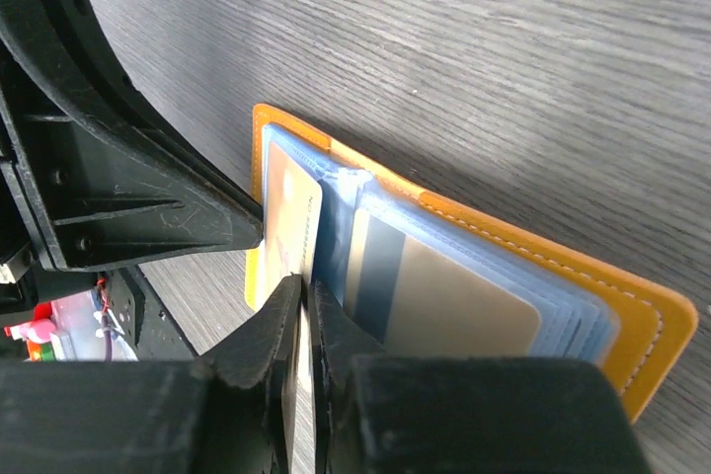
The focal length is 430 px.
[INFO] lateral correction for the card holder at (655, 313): right
